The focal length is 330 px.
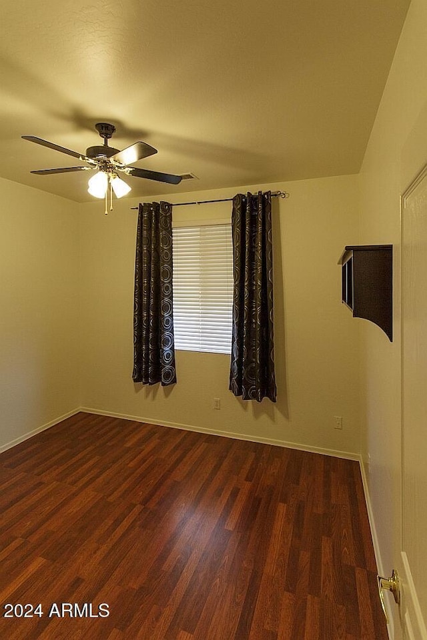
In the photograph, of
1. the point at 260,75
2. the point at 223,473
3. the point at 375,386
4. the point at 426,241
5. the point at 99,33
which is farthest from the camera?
the point at 223,473

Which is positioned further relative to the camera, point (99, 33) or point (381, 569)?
point (381, 569)

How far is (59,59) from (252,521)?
287 centimetres

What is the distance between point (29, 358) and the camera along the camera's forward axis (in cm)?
352

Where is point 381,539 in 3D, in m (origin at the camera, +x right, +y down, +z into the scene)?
(0.91, 1.19, 1.78)

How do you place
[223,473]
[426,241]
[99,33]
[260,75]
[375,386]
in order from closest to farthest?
1. [426,241]
2. [99,33]
3. [260,75]
4. [375,386]
5. [223,473]

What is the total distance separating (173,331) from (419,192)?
10.4ft

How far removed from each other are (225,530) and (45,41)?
2830mm

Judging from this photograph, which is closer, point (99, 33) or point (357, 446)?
point (99, 33)

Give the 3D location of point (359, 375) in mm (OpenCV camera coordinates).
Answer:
(1336, 502, 2996)

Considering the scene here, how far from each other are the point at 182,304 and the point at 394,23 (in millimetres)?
2826

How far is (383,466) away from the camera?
5.54ft

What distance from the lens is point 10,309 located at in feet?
10.8

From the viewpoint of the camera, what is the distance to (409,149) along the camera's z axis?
2.29 ft

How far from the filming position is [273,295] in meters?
3.28

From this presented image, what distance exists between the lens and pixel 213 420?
11.9 feet

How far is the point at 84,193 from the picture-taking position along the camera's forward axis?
11.9 feet

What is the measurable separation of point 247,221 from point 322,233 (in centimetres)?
71

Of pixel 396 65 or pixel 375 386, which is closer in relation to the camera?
pixel 396 65

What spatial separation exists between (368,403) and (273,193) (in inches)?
82.3

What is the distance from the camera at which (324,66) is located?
1522mm

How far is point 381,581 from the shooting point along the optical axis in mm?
888

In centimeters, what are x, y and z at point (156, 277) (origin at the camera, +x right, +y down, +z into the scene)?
(-63, -47, 361)
